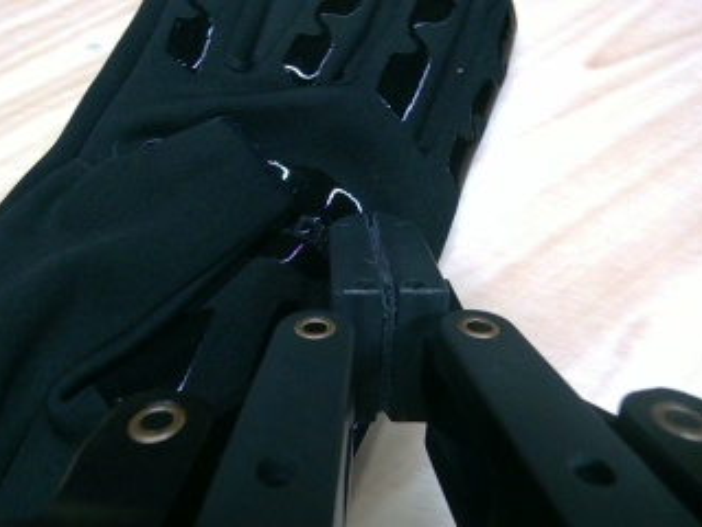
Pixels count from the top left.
From where the picture was taken, pixel column 674, row 183 is about 12.9 cm away.
Going straight from pixel column 268, row 369 to pixel column 38, row 137 covers 11.0 cm.
Seen from the camera, of pixel column 268, row 369 and pixel column 306, row 207 the further one is pixel column 306, row 207.
The depth of pixel column 264, row 38 is 13.2 cm.
